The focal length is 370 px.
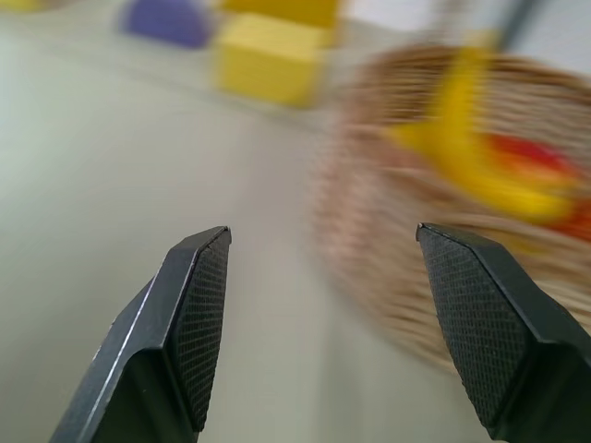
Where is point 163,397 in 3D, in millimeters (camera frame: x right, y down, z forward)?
(-21, 30, 61)

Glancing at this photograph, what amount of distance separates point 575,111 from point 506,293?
274 millimetres

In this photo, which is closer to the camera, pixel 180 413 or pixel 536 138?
pixel 180 413

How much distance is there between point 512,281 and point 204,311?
0.059 metres

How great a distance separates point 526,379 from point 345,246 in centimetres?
13.5

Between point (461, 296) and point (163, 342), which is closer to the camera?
point (163, 342)

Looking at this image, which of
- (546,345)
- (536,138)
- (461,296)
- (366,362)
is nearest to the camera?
(546,345)

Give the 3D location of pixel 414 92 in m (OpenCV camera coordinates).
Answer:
(0.082, -0.085, 0.241)

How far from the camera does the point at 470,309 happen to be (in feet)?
0.246

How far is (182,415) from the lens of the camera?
0.065m

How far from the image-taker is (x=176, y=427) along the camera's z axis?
0.065 m

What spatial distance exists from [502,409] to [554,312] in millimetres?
20

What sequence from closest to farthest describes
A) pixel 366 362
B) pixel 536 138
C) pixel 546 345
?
pixel 546 345 → pixel 366 362 → pixel 536 138

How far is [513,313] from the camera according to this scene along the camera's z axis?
0.062m

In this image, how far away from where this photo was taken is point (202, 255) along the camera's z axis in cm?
7.6

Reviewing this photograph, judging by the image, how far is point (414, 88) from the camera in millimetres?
241

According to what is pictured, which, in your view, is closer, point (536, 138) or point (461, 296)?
point (461, 296)

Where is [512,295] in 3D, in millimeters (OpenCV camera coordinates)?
(39, 13, 64)

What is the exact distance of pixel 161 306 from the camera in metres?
0.063

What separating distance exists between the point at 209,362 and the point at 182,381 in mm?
14

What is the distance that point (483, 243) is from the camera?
7.8 cm

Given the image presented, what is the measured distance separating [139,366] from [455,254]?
0.068 m

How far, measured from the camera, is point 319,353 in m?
0.180
